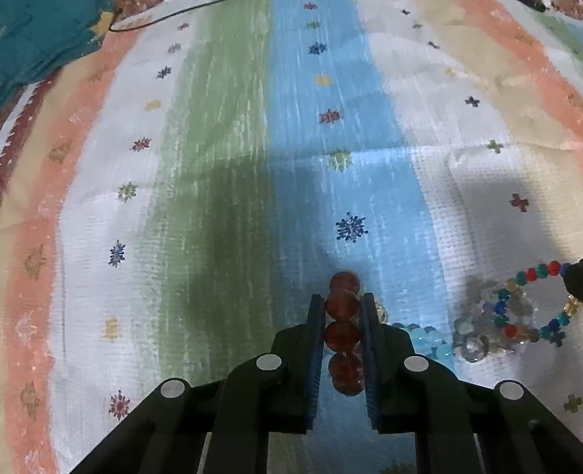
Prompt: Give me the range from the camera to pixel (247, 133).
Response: approximately 26.2 cm

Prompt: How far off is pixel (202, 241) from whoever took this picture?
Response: approximately 22.2 cm

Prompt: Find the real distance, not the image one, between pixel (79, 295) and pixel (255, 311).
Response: approximately 15.7 cm

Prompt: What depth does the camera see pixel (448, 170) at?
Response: approximately 22.1 cm

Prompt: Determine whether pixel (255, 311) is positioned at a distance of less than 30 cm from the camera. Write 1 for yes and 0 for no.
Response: 1

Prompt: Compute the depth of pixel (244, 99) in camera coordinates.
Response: approximately 28.2 cm

